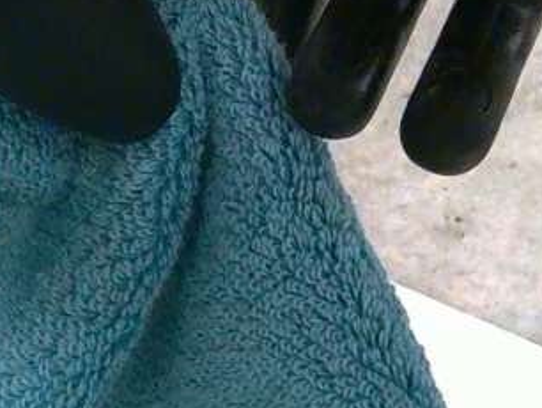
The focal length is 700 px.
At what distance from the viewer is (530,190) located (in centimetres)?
60.4

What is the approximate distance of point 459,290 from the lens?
644mm

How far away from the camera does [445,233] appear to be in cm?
63.8

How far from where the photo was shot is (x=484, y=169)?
61.4 cm

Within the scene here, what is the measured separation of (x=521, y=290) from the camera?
624mm

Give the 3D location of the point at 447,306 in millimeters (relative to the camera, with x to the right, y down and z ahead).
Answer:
(158, 91, 649)

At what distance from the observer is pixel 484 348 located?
60.1 cm

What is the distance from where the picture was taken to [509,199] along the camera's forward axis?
24.11 inches

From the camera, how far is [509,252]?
0.621 metres

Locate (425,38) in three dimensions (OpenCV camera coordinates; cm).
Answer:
(13.4, -14.4, 60.6)

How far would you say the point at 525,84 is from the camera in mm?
588

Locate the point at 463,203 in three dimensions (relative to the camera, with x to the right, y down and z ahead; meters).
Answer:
(0.168, -0.002, 0.626)
